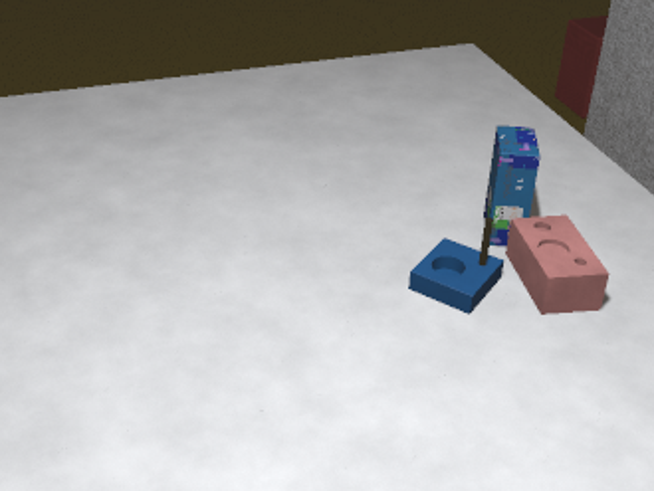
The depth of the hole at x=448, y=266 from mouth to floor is 15 millimeters.
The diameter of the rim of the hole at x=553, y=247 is 28 millimeters.
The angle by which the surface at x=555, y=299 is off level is 90°.
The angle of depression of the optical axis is 35°.
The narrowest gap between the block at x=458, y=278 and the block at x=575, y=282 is 17 millimeters.
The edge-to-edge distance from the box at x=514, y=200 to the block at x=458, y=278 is 41 millimeters.
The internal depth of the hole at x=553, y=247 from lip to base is 5 millimeters.
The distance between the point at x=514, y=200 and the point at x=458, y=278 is 107 millimeters.
